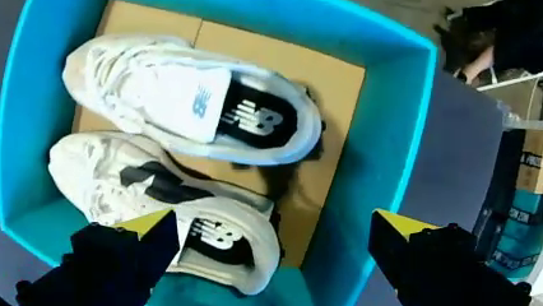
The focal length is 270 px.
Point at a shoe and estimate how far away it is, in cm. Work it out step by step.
Pixel: (208, 105)
Edge pixels: (174, 151), (209, 52)
Size in pixels = sqrt((209 - 174)^2 + (151 - 52)^2) = 105 px
Physical size: about 8.4 cm
Depth = focal length * physical size / size in pixels = 270 * 8.4 / 105 = 21.6 cm
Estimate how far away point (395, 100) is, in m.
0.233
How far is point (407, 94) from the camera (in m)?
0.215
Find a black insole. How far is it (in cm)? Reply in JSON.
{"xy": [261, 120], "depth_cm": 27.0}
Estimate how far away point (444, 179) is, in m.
0.352
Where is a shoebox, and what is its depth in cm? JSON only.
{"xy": [306, 302], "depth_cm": 25.0}
